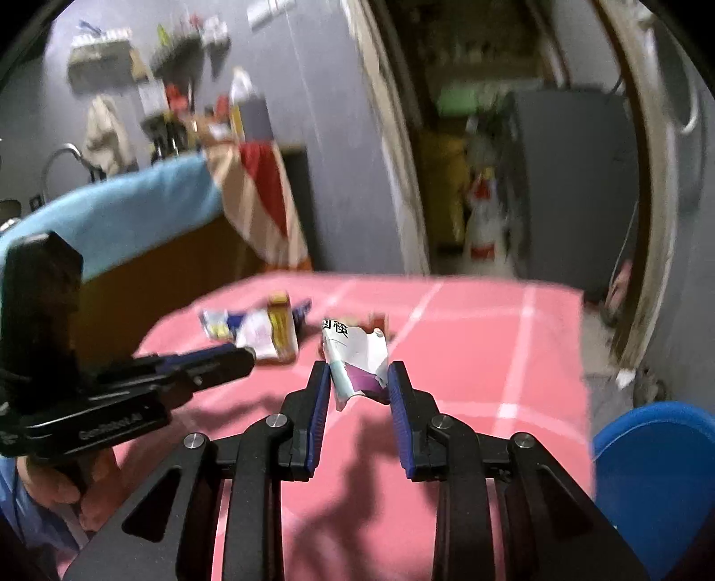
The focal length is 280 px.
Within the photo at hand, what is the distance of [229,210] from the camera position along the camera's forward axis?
17.96 inches

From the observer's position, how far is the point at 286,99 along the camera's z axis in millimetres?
584

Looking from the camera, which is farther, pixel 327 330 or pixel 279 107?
pixel 279 107

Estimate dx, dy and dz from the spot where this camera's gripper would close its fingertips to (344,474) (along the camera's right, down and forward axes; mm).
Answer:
(-7, 59, -2)

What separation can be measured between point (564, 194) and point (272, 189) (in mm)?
917

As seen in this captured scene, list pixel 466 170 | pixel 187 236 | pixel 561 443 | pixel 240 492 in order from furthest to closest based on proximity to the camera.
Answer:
pixel 466 170 → pixel 187 236 → pixel 561 443 → pixel 240 492

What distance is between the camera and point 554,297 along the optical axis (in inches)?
8.29

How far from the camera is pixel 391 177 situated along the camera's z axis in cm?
60.9

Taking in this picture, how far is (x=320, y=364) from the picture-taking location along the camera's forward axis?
11.3cm

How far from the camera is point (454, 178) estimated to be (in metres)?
1.336

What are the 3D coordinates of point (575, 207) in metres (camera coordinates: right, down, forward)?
(0.772, -0.318, 0.688)

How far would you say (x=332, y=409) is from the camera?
6.96 inches

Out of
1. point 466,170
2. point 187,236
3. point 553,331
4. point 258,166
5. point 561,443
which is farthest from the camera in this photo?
point 466,170

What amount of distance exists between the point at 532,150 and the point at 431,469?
984mm

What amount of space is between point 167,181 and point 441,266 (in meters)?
1.416

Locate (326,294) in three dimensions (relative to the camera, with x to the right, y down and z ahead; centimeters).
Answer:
(-3.4, -0.5, 33.8)

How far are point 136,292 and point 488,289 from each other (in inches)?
18.03

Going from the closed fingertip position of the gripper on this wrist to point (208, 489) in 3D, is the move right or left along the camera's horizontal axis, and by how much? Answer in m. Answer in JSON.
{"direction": "left", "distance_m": 0.041}

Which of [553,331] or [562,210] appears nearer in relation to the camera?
[553,331]

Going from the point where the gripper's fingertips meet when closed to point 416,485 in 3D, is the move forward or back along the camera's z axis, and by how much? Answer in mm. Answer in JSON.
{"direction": "back", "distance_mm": 20}

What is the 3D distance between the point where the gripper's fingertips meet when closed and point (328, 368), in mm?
22

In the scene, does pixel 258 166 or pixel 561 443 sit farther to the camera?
pixel 258 166

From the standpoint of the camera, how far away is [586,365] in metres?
0.636

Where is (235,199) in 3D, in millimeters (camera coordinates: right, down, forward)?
(-227, -187, 464)

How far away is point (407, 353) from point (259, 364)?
13.6 cm

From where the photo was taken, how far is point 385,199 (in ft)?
2.107

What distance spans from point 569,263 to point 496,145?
0.783 meters
